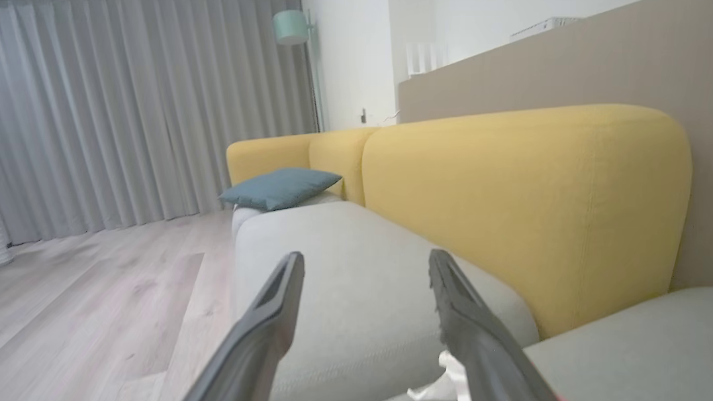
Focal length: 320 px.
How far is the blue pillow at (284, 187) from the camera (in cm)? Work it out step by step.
Physical size ≈ 52.5 cm
Endpoints: (233, 204), (332, 173)
Size in the image = √((332 - 233)² + (204 - 173)²) = 104 px
Depth = focal length × physical size / size in the image = 320 × 52.5 / 104 = 161.5 cm
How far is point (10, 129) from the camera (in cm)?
264.6
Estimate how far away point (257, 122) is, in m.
3.340
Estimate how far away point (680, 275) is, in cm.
66.7
